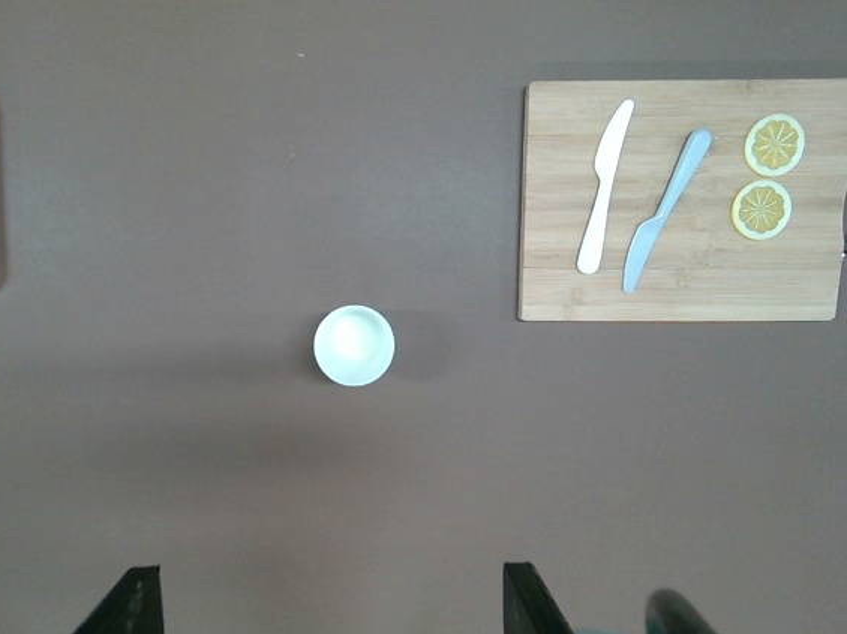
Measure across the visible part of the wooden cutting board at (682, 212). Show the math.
Real size ≈ 23.9 cm
Edges: (682, 81), (682, 319)
Apparent size = 319 - 81 = 238 px
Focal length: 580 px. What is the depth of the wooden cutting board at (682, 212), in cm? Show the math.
Depth = focal length × real size / apparent size = 580 × 23.9 / 238 = 58.2 cm
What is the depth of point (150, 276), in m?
0.624
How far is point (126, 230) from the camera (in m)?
0.616
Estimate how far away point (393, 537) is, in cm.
66.5
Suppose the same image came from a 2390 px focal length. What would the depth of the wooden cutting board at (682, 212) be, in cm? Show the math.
Depth = focal length × real size / apparent size = 2390 × 23.9 / 238 = 240.0 cm
